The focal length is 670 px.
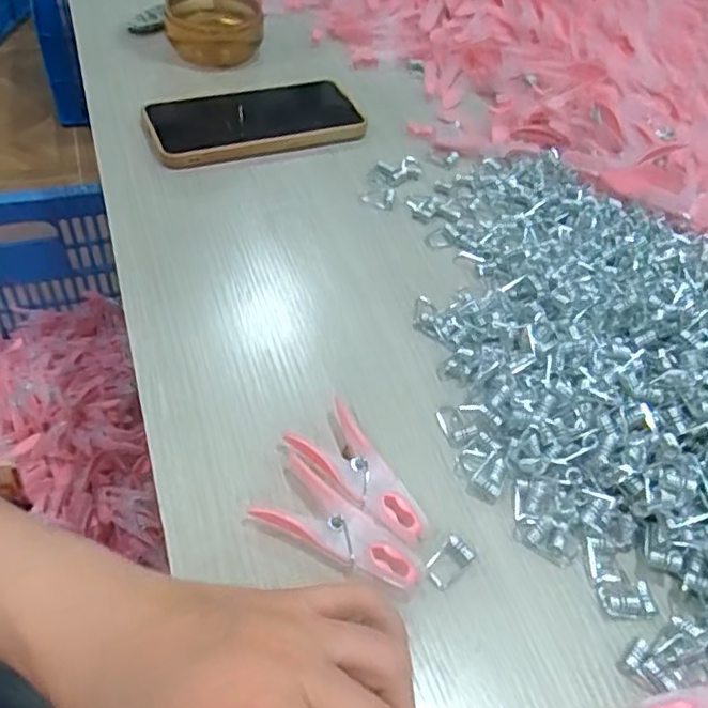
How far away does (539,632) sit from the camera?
28.7 cm

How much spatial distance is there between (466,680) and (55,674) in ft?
0.507

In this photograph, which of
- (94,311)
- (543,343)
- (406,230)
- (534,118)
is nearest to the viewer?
(543,343)

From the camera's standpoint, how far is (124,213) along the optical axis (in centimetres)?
44.1

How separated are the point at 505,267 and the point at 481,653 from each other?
236mm

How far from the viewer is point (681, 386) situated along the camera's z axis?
0.329m

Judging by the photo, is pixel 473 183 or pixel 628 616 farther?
pixel 473 183

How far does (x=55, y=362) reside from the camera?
36.26 inches

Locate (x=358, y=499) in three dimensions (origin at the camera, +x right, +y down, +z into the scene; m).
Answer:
(0.002, 0.066, 0.306)

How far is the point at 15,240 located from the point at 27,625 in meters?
0.896

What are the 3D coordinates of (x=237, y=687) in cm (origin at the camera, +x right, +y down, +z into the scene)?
(-3.6, 10.4, 20.9)

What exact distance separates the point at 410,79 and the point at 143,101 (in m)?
0.223

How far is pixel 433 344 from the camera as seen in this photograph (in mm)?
384

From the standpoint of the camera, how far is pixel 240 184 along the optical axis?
472mm

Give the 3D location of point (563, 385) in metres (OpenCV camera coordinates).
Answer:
(0.107, 0.016, 0.343)

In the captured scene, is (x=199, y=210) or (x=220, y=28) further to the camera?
(x=220, y=28)

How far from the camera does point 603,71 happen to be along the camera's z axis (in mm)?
534

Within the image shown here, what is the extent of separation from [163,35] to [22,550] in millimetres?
485

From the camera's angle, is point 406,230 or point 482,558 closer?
point 482,558

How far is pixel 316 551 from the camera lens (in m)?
0.295

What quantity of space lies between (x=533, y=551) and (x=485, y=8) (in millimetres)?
516

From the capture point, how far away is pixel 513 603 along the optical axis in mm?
293

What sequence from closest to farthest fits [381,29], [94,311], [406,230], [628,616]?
1. [628,616]
2. [406,230]
3. [381,29]
4. [94,311]
